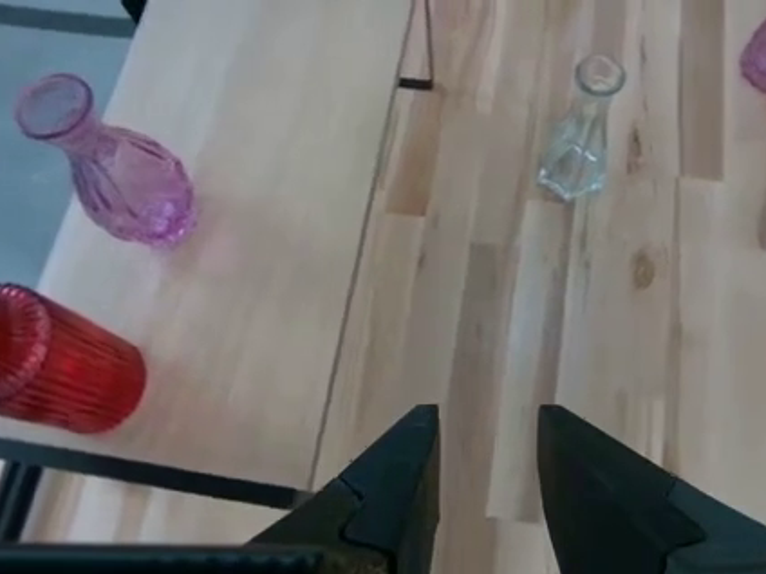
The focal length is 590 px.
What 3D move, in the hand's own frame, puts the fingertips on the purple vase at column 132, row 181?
Head 17.9 cm to the left, 2.4 cm up and 22.7 cm forward.
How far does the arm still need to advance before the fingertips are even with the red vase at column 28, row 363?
14.0 cm forward.
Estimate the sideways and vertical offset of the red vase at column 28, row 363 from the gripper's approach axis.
In gripper coordinates, pointing the fingers straight at the red vase at column 28, row 363 calls for a shift of 19.5 cm to the left and 4.7 cm down.
